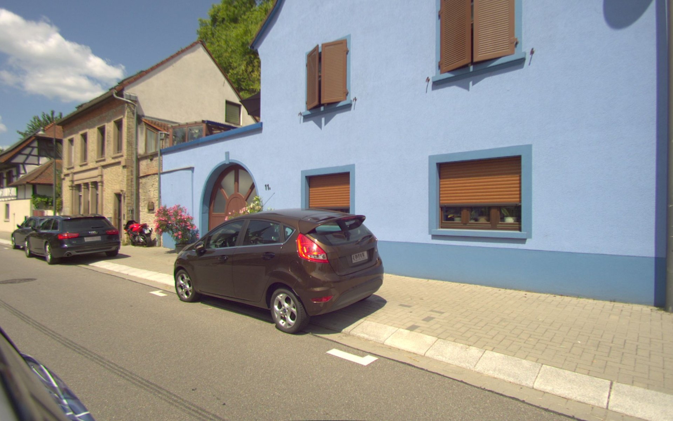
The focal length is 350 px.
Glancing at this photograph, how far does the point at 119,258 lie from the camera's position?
1147 centimetres

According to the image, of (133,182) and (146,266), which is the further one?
(133,182)

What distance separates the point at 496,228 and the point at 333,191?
3.91 m

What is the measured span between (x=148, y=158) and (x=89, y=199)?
20.1ft

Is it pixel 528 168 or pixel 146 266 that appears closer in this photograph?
pixel 528 168

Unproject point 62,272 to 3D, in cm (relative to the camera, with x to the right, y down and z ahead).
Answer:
(-693, 159, 903)

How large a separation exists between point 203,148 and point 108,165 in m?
8.10

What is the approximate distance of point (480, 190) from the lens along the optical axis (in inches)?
251

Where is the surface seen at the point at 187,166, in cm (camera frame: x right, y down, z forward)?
(-548, -158, 1330)

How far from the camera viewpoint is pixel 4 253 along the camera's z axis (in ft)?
45.8

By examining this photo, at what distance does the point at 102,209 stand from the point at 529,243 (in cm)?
1925

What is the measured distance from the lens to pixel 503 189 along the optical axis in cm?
614

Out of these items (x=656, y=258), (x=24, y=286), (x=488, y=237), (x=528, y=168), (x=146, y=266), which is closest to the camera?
(x=656, y=258)

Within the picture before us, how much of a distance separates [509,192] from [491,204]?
1.23 feet

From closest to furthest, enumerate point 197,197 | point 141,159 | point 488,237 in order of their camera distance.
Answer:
point 488,237 → point 197,197 → point 141,159

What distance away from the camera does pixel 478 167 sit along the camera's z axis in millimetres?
6441

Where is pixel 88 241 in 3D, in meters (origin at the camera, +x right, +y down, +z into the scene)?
(-7.33, 0.93, 10.54)

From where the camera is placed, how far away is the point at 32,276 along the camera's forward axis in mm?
8532

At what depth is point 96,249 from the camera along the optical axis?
35.0ft

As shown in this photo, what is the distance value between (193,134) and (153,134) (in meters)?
4.11

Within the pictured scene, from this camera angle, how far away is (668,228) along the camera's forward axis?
463 centimetres

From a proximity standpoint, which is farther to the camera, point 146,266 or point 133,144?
point 133,144

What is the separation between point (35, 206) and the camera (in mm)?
25402
